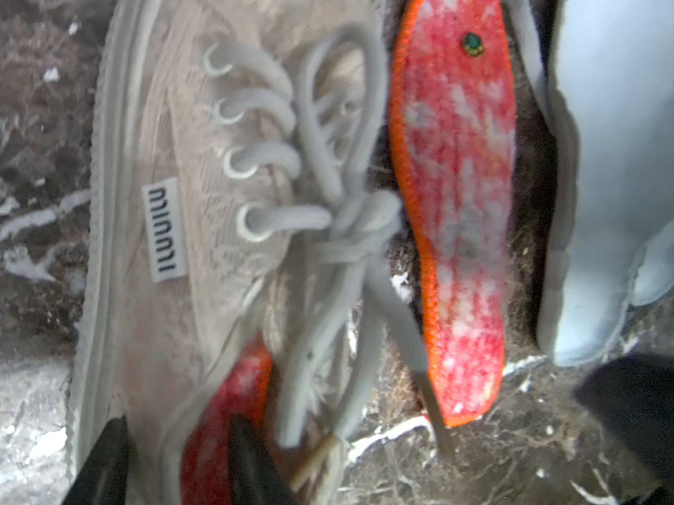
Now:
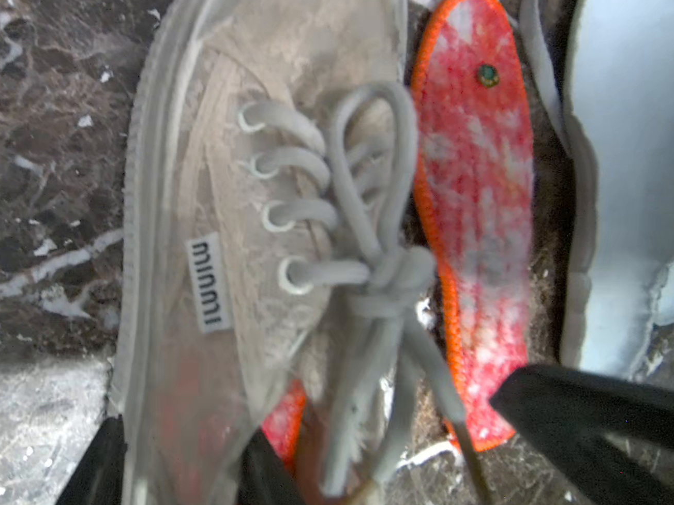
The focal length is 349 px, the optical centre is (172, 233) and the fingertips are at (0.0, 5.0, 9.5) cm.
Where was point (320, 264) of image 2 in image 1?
[280, 209]
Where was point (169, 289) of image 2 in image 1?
[129, 241]
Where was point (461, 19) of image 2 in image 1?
out of view
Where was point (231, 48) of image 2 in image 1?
out of view
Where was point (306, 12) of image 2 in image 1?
out of view
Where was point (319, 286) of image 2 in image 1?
[279, 233]
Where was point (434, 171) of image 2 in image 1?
[415, 141]
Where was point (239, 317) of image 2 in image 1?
[194, 264]
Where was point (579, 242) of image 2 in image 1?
[559, 219]
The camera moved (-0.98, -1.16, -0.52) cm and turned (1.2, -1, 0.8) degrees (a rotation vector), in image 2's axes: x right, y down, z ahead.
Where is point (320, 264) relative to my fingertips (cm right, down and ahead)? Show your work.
Same point in image 1: (280, 209)
Lens distortion: small
With the camera's turn undone = (280, 209) rotated by (-1.2, 1, -0.8) degrees = (286, 215)
Parallax in y = 215 - 264 = -49 px
Pixels from centre = 215 - 233 = -18 px
Depth = (focal length * move down - pixels from centre * move ahead) / parallax = (349 * (-1.16) - (-18) * (-0.52)) / (-49) = (-404.84 - 9.36) / (-49) = -414.2 / (-49) = 8.5 cm
Right of the camera = (x - centre x) * depth / focal length = (320 - 172) * 8.5 / 349 = 3.6 cm
Down from the camera = (y - centre y) * depth / focal length = (264 - 233) * 8.5 / 349 = 0.8 cm
Offset = (right, down, depth) - fingertips = (3.6, 0.8, 8.5) - (0.0, 5.0, 9.5) = (3.6, -4.2, -1.0) cm
Is that point where the fingertips would close? no
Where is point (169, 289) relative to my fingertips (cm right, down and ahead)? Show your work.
Same point in image 1: (129, 241)
Lens distortion: small, but non-square pixels can throw off triangulation
Depth by eye: about 10.0 cm
Right of the camera = (x - centre x) * depth / focal length = (169 - 172) * 10.0 / 349 = -0.1 cm
Down from the camera = (y - centre y) * depth / focal length = (289 - 233) * 10.0 / 349 = 1.6 cm
Offset = (right, down, depth) - fingertips = (-0.1, 1.6, 10.0) - (0.0, 5.0, 9.5) = (-0.1, -3.4, 0.5) cm
Is that point where the fingertips would close? no
